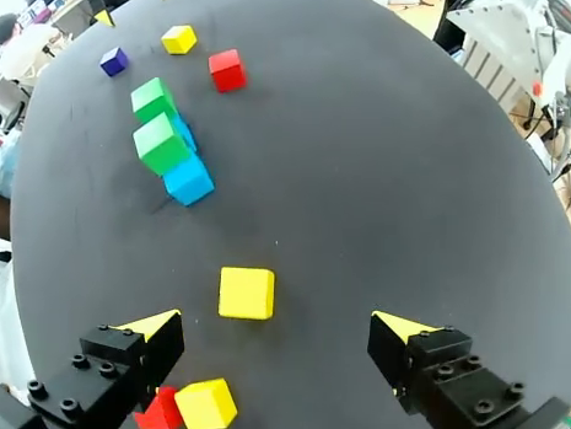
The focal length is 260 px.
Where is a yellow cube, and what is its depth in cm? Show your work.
Position in the image: (244, 288)
Edges: (245, 317), (248, 268)
Span in the image = sqrt((248 - 245)**2 + (317 - 268)**2) = 49 px
Real span ~ 3.1 cm
Depth = focal length * real span / span in the image = 260 * 3.1 / 49 = 16.4 cm
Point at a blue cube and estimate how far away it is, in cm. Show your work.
Position in the image: (187, 183)
Edges: (169, 195), (206, 170)
Span in the image = sqrt((206 - 169)**2 + (195 - 170)**2) = 45 px
Real span ~ 3.4 cm
Depth = focal length * real span / span in the image = 260 * 3.4 / 45 = 19.6 cm
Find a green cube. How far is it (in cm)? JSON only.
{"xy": [162, 148], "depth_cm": 16.5}
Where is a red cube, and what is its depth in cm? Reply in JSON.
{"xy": [226, 66], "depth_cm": 21.5}
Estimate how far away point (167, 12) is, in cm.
33.4
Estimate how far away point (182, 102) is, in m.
0.25
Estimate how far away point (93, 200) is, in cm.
22.9
